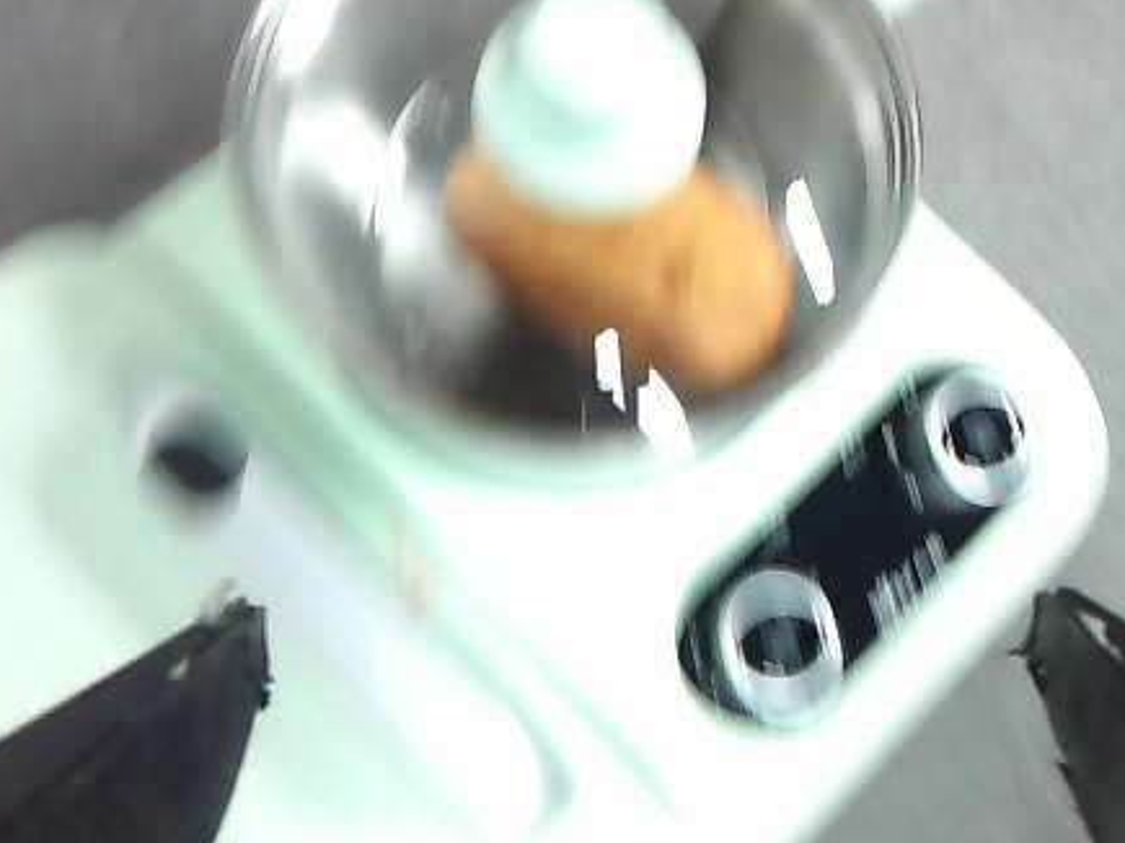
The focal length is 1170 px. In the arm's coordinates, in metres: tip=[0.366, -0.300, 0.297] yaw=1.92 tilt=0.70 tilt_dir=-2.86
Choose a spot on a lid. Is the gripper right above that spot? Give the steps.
Lid: at (572, 115)
Going straight down, the gripper lands at: (612, 716)
Offset right in the picture ≈ -0.011 m
Offset up in the picture ≈ 0.109 m
Picture right, in the arm's axes = (cos(yaw), sin(yaw)) = (cos(1.92), sin(1.92)) = (-0.342, 0.940)
Picture up, in the arm's axes = (-sin(yaw), cos(yaw)) = (-0.940, -0.342)
Move = offset right * picture right + offset up * picture up = -0.011 * (-0.342, 0.940) + 0.109 * (-0.940, -0.342) = (-0.099, -0.048) m
Goal = tip + move = (0.366, -0.300) + (-0.099, -0.048) = (0.267, -0.348) m
Distance to move = sqrt((-0.099)^2 + (-0.048)^2) = 0.110 m
Lined up (within 0.02 m)? 0.110 >= 0.02, so no
